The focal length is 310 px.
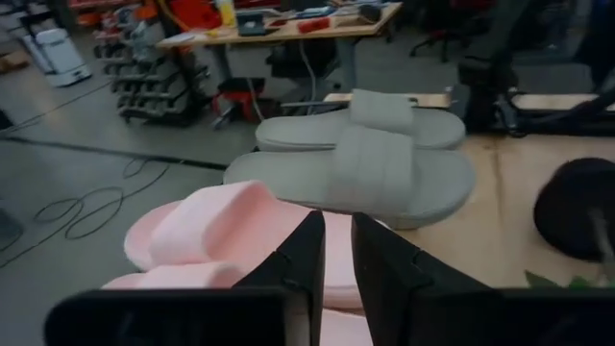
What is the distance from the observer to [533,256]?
0.411 metres

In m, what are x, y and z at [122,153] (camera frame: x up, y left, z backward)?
(0.219, 1.793, -2.955)

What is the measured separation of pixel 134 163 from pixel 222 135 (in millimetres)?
806

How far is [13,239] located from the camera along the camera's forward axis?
206.6 centimetres

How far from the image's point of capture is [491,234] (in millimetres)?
448

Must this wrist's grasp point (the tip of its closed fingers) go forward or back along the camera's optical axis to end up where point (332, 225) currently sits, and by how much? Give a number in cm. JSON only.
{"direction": "forward", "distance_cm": 15.9}

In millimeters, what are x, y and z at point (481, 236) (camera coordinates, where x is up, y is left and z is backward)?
(-88, -251, -450)

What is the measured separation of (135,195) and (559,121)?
2.479 m

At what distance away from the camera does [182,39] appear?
9.062ft

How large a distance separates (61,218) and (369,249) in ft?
9.123

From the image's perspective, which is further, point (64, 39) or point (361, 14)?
point (64, 39)

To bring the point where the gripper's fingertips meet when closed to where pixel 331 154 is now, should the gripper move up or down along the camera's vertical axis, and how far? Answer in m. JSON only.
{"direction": "up", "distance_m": 0.045}

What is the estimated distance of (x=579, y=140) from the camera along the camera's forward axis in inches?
23.02

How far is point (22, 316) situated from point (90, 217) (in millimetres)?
738

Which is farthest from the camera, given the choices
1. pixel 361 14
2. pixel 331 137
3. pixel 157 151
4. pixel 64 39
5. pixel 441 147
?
pixel 64 39

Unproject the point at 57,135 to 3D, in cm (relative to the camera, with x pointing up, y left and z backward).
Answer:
(47.4, 291.3, -354.4)

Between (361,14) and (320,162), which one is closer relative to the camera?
(320,162)

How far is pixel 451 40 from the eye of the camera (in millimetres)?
3623

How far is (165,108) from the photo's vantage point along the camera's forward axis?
3.326 metres

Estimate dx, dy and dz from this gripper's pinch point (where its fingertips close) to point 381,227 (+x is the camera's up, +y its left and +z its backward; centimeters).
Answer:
(0.4, -1.1, 1.8)

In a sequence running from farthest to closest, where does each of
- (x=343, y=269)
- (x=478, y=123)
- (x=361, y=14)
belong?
(x=361, y=14) → (x=478, y=123) → (x=343, y=269)

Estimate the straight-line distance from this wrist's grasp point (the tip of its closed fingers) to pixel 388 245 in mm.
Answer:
33

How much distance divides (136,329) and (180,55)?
12.294 feet

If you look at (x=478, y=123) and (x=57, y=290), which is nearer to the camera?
(x=478, y=123)

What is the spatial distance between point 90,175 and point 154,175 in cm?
65.2

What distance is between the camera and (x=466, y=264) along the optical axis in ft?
1.371

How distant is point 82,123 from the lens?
3736mm
